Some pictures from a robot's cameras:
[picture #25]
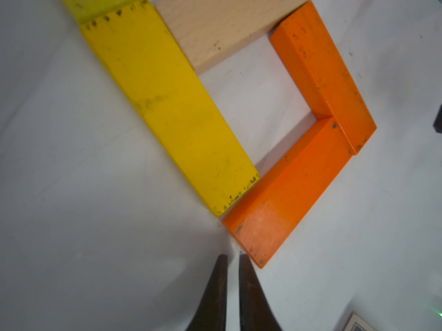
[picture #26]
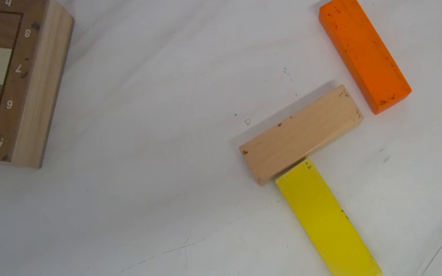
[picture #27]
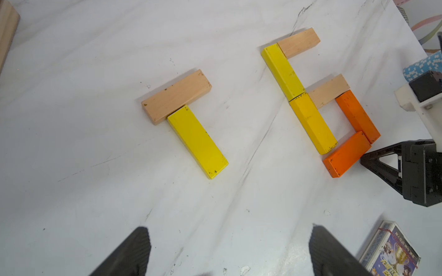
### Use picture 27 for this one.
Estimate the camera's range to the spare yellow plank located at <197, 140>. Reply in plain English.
I'd say 26.2 centimetres.

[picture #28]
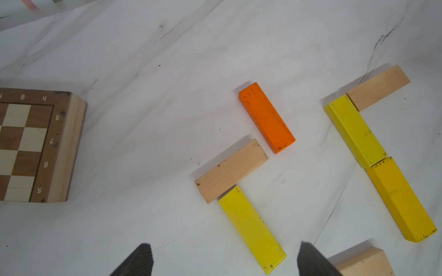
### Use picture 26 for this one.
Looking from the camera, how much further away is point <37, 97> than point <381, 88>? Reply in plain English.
Roughly 4.9 centimetres farther from the camera.

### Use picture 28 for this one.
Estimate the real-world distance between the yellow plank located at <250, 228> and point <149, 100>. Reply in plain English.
Best guess: 19.9 centimetres.

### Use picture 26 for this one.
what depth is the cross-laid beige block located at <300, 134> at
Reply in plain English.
Its depth is about 22.5 centimetres.

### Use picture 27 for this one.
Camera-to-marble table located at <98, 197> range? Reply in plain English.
Estimated at 23.7 centimetres.

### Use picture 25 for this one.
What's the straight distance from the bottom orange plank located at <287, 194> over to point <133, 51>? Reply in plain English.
Straight line: 9.3 centimetres.

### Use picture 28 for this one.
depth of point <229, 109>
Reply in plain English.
That's 26.1 centimetres.

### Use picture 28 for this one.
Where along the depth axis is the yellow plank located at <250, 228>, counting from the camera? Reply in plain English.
20.8 centimetres or so.

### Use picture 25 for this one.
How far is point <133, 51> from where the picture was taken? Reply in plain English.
7.5 centimetres from the camera.

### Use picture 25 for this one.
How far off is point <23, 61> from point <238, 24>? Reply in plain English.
My estimate is 8.9 centimetres.

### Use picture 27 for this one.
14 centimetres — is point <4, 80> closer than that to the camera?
No.

